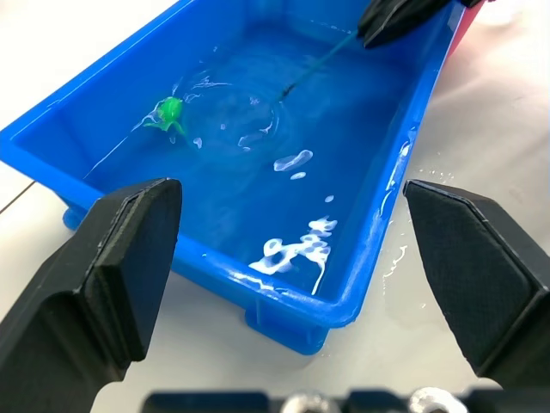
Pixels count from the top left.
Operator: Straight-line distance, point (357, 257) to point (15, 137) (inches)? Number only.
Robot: 7.1
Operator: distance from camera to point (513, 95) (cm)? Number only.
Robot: 36.7
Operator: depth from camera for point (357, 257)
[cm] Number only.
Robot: 14.7
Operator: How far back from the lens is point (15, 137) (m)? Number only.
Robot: 0.168
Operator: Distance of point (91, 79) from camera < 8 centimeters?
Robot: Nope
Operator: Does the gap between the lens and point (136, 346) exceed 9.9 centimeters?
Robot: Nope
